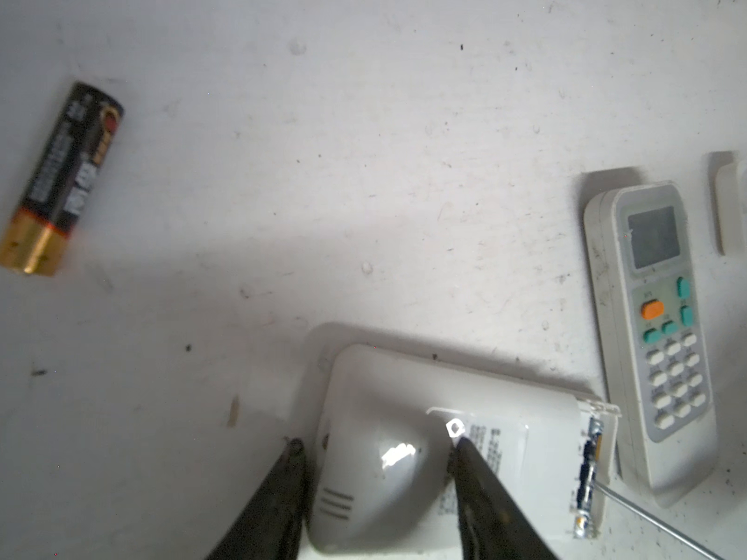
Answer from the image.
For the white remote to have a smaller x coordinate than the battery located at 60,183, which way must the x-axis increase across the image: left or right?
Options: left | right
Answer: left
Suppose a light puff of air blows the white remote slightly toward the camera's left. Do the white remote and the battery located at 60,183 end up closer together or further apart?
Options: further apart | closer together
Answer: closer together
Suppose a laser rangefinder on the camera measures both. Which reflection returns sooner, the white remote or the battery located at 60,183?
Options: the battery | the white remote
Answer: the battery
Suppose the white remote were placed in the battery located at 60,183's spot. Would it appear smaller in the camera image than it does now?
Options: yes | no
Answer: no
